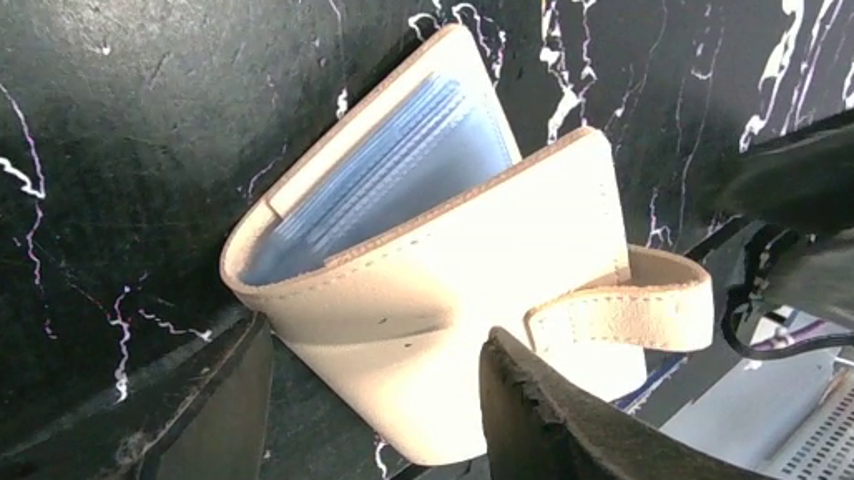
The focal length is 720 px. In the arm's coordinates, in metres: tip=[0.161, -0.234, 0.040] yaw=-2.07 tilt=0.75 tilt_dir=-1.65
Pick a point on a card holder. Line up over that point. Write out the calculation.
Card holder: pixel (421, 238)
Spot straight below the gripper: (369, 330)
Error right in the picture ≈ 0.006 m
Error up in the picture ≈ 0.024 m
Picture right, in the arm's axes = (cos(yaw), sin(yaw)) = (cos(-2.07), sin(-2.07)) = (-0.479, -0.878)
Picture up, in the arm's axes = (-sin(yaw), cos(yaw)) = (0.878, -0.479)
Move = error right × picture right + error up × picture up = 0.006 × (-0.479, -0.878) + 0.024 × (0.878, -0.479) = (0.018, -0.017) m
New position = tip + move = (0.161, -0.234) + (0.018, -0.017) = (0.179, -0.251) m
Distance to move = √(0.018² + (-0.017)²) = 0.025 m
Already lined up (within 0.02 m)? 0.025 ≥ 0.02, so no
